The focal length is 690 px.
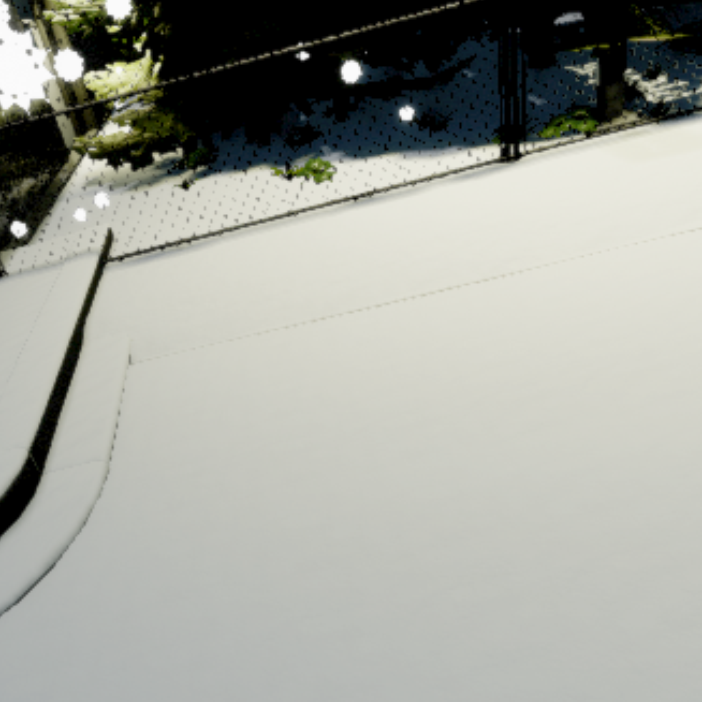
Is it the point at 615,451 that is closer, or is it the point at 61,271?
the point at 615,451

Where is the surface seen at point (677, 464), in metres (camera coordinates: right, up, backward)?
(1.45, -0.53, -3.31)

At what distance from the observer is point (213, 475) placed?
12.1 feet

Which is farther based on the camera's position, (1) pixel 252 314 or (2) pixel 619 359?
(1) pixel 252 314

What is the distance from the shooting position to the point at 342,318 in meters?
5.11

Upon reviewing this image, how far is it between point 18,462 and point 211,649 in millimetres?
1718

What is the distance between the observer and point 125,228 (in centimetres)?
773

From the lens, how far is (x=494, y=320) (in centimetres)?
472

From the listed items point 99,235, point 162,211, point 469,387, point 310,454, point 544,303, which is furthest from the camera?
point 162,211

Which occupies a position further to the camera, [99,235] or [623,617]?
[99,235]

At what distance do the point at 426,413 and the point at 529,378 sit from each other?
623 mm

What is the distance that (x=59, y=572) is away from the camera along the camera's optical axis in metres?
3.19

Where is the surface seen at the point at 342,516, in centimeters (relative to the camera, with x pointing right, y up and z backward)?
(-5, -81, -328)

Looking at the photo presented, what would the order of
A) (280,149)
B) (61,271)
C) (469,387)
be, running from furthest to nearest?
(280,149)
(61,271)
(469,387)

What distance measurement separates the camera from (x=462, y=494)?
3.31 meters

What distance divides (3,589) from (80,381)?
1973 mm

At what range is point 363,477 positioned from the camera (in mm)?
3514

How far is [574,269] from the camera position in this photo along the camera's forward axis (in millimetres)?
5181

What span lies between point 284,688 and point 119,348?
3293 millimetres

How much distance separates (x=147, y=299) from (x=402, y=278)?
213 cm

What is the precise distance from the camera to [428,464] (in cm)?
354

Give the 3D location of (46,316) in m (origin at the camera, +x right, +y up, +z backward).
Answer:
(-2.49, 0.28, -5.38)

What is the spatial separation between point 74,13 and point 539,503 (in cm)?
979
